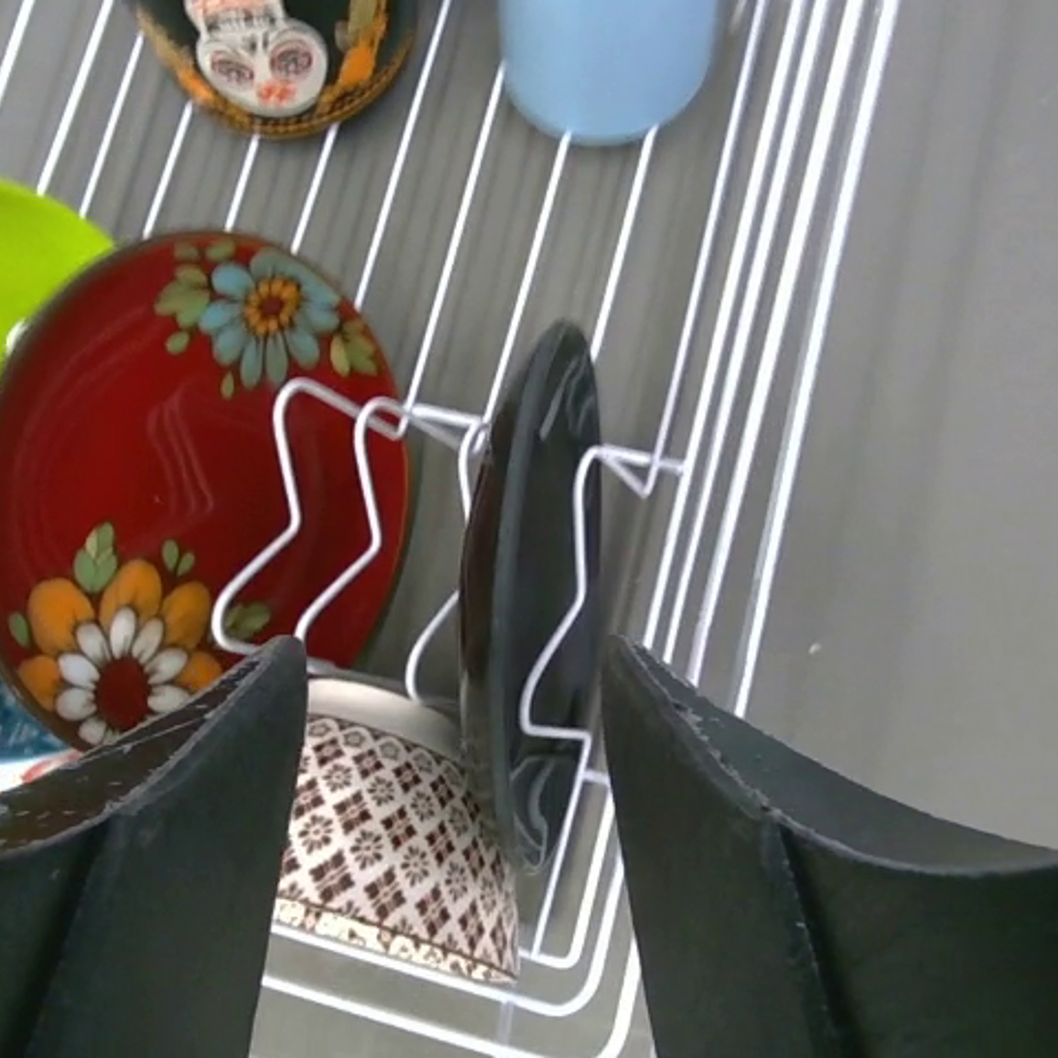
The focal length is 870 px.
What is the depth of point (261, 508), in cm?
26.7
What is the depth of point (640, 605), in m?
0.31
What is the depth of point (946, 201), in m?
0.32
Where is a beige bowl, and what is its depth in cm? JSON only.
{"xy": [397, 849], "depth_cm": 20.2}
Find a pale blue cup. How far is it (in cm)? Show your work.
Pixel: (607, 56)
Edge pixels: (505, 72), (708, 72)
Span in the image = 708 - 505 = 203 px
Physical span ≈ 7.5 cm
Distance from the camera = focal length * physical span / span in the image = 870 * 7.5 / 203 = 32.1 cm
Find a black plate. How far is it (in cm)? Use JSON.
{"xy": [532, 574], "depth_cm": 20.4}
